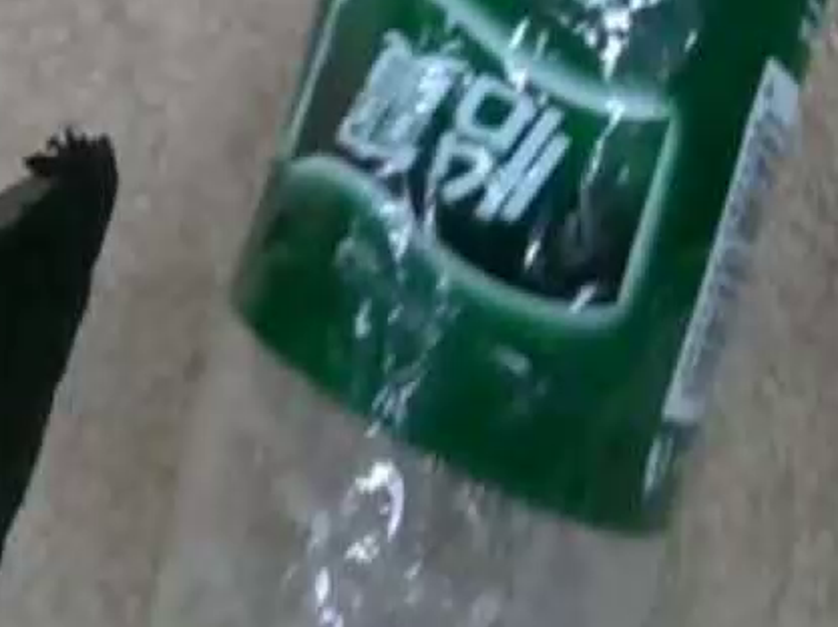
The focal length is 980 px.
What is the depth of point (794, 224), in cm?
15.3
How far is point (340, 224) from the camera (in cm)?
9.3
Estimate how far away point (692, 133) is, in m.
0.09
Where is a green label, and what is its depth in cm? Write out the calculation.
Pixel: (499, 250)
Edges: (310, 60), (760, 203)
Size in pixels = √((760 - 310)² + (203 - 60)²) = 472 px
True size ≈ 4.6 cm
Depth = focal length × true size / size in pixels = 980 × 4.6 / 472 = 9.6 cm
